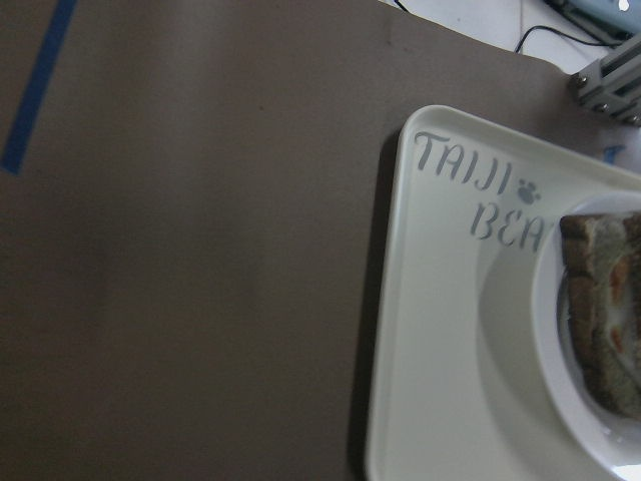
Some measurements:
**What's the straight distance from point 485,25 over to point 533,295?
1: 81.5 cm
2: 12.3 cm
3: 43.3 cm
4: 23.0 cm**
4

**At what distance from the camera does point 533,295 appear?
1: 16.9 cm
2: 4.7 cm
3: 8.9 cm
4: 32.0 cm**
4

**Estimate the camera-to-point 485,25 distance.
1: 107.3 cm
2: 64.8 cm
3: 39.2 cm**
3

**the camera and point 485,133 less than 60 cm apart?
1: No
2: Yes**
2

